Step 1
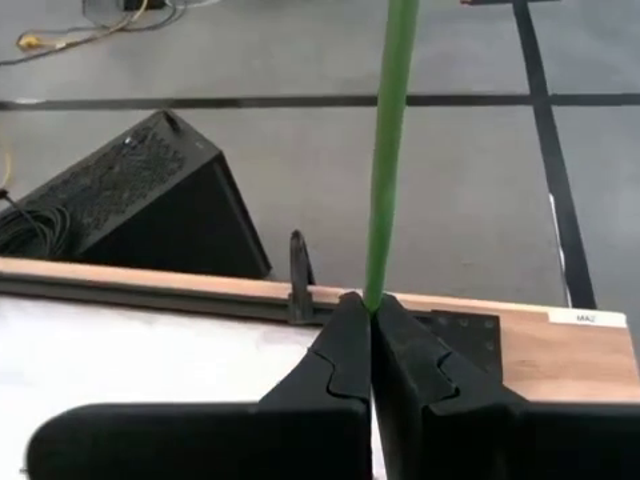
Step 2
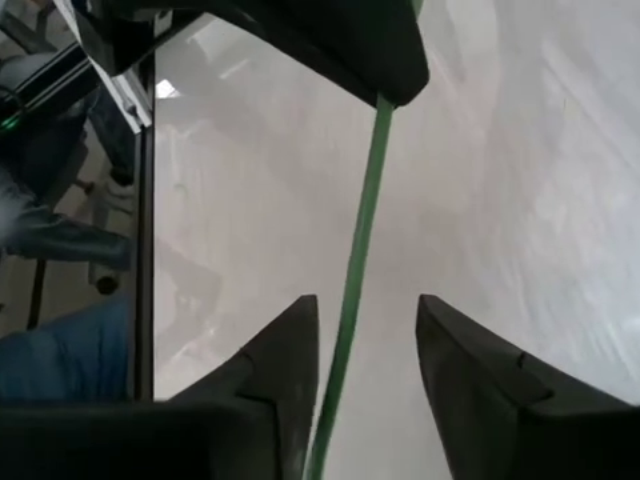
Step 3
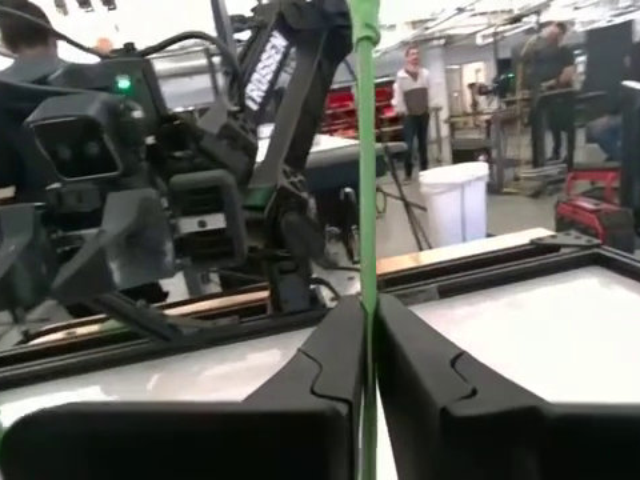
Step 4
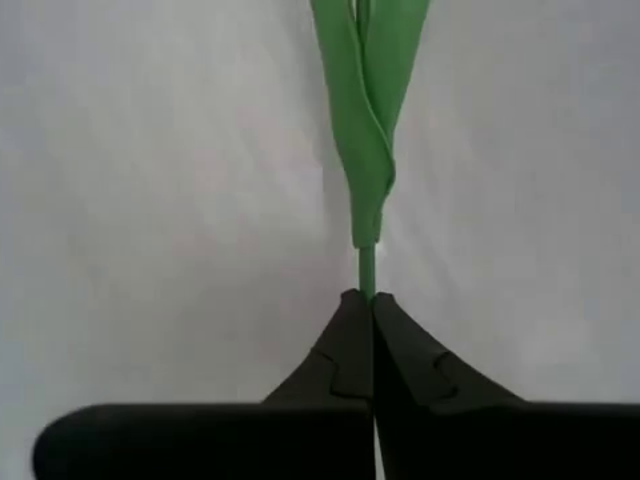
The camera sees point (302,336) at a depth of 0.13m.
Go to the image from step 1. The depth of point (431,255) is 1.51m.
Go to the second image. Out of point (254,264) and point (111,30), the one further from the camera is point (254,264).
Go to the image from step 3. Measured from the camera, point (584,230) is 2.44m away.
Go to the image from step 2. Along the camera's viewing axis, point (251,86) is 0.32m out.
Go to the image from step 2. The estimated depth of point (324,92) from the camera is 0.28m.
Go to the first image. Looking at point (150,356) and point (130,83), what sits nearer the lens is point (150,356).
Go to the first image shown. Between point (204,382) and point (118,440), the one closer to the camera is point (118,440).
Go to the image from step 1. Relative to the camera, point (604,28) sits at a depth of 2.16m.
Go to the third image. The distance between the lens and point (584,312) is 0.42m.
